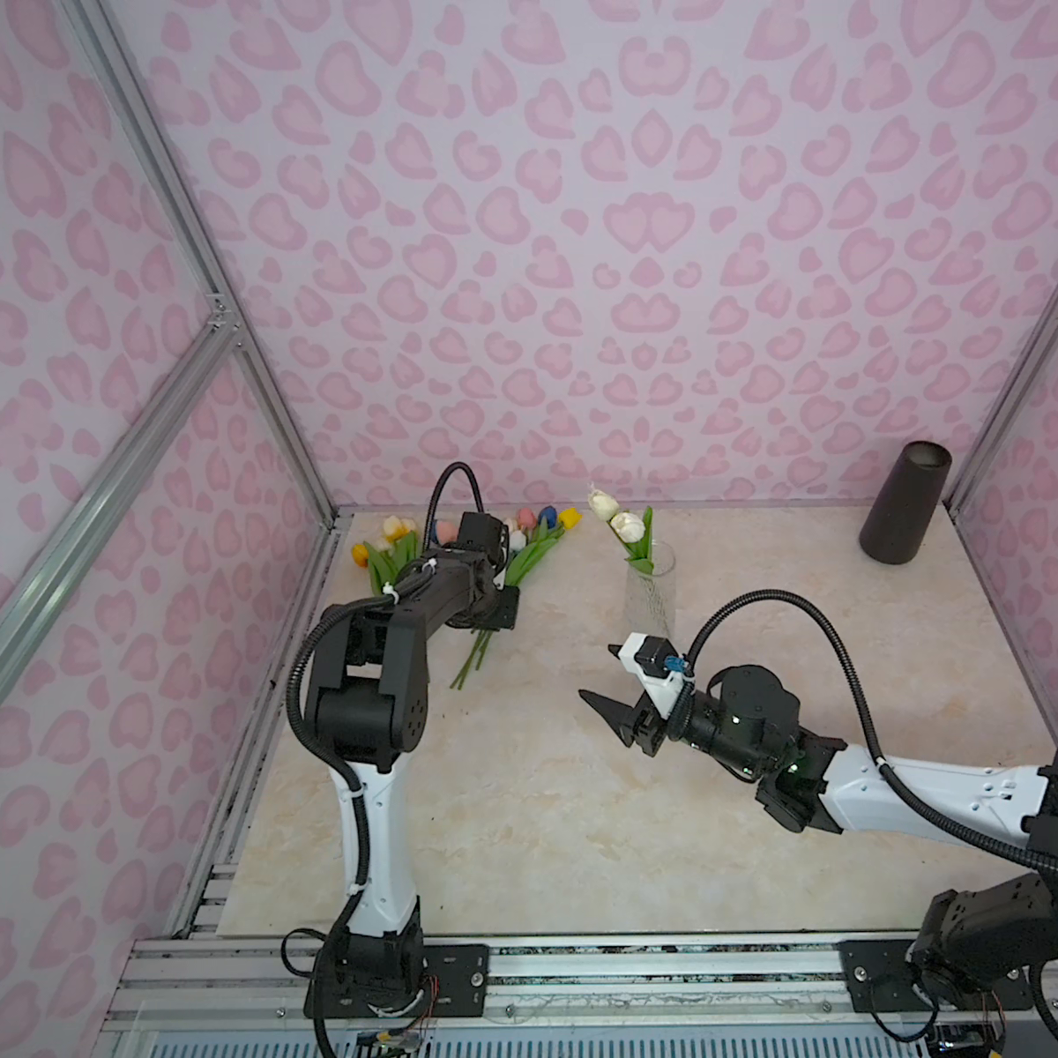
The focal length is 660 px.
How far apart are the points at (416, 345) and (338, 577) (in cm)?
41.7
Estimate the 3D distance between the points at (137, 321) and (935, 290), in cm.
104.8
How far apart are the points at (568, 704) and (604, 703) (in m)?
0.298
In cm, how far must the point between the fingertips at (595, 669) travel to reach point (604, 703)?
5.9
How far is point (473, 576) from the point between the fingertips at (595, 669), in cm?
18.2
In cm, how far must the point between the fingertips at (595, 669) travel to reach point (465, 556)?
20.4
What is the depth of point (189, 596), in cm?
89.2
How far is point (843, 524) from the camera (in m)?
1.211
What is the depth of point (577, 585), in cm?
111.5
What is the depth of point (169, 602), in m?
0.852
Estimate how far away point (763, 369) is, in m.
1.054
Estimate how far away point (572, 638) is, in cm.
105.2
